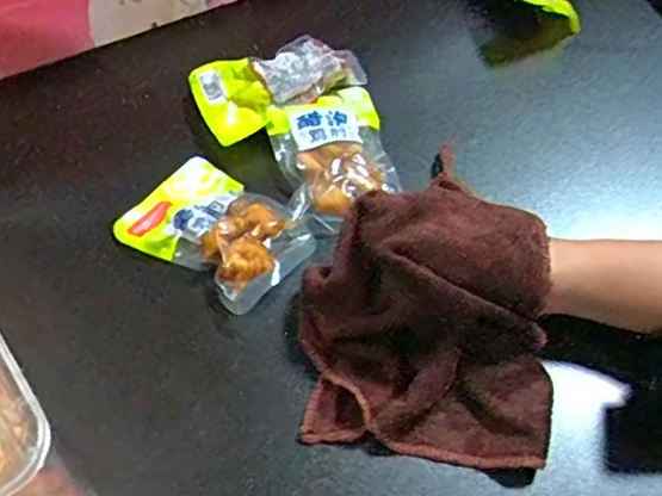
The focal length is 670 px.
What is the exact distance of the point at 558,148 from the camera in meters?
0.485

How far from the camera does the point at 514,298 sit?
352mm

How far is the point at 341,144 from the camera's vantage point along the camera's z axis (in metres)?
0.461

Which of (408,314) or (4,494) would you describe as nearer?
(4,494)

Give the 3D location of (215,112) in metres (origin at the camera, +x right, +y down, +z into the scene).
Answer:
(-0.083, -0.097, 0.479)

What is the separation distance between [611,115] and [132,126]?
40.1cm

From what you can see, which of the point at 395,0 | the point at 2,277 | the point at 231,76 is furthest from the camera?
the point at 395,0

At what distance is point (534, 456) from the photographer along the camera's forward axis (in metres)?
0.352

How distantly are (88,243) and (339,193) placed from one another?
16.9 cm

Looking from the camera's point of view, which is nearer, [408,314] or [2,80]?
[408,314]

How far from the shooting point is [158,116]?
61.5cm

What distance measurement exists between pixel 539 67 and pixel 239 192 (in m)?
0.265

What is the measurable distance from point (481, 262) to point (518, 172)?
0.164m

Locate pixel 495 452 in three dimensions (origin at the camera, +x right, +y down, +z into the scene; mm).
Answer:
(89, 110, 360)

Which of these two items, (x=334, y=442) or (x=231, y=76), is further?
(x=231, y=76)

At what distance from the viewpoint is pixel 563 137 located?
48.7 centimetres

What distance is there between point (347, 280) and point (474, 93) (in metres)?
0.236

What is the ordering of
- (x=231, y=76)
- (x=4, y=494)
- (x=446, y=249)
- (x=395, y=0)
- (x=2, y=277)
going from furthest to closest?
(x=395, y=0), (x=231, y=76), (x=2, y=277), (x=446, y=249), (x=4, y=494)

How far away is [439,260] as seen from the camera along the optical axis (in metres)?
0.347

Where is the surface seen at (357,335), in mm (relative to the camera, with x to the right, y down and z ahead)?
(15, 49, 375)

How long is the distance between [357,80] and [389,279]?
8.13 inches

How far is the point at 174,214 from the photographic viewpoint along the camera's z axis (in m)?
0.435

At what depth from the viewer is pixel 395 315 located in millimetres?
362
